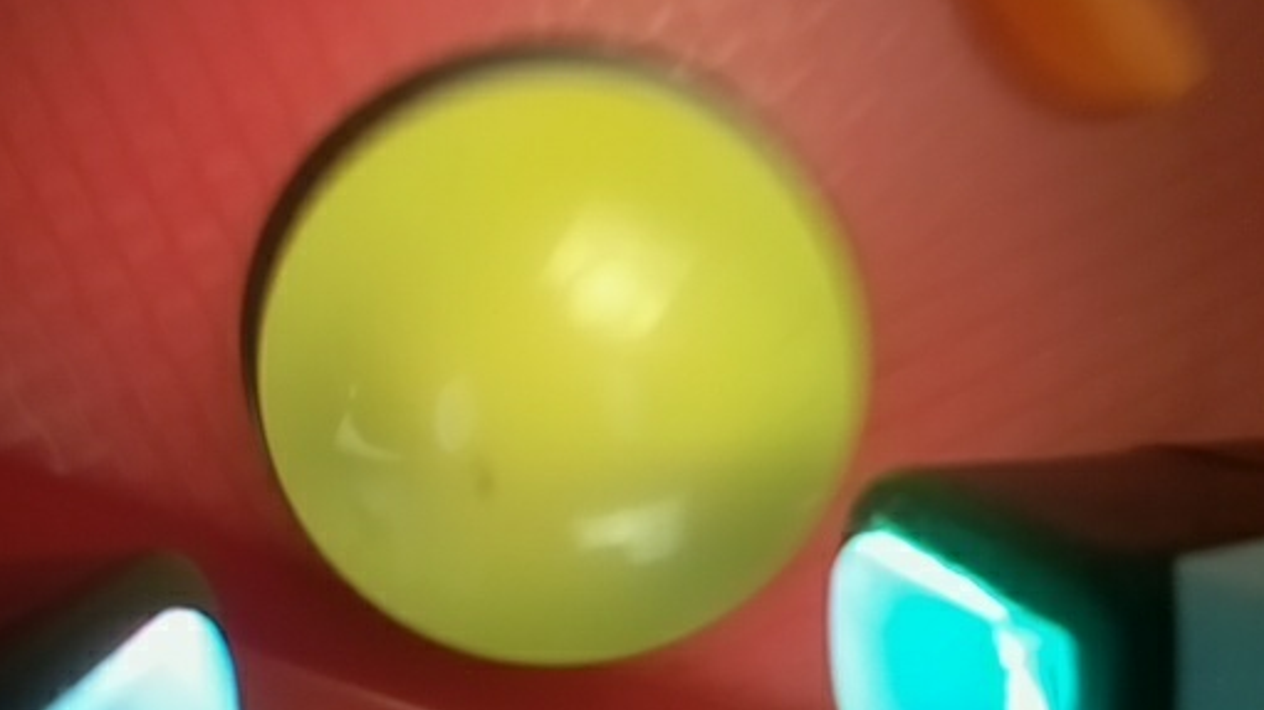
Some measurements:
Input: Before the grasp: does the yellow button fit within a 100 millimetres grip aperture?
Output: yes
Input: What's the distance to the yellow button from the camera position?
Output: 89 millimetres
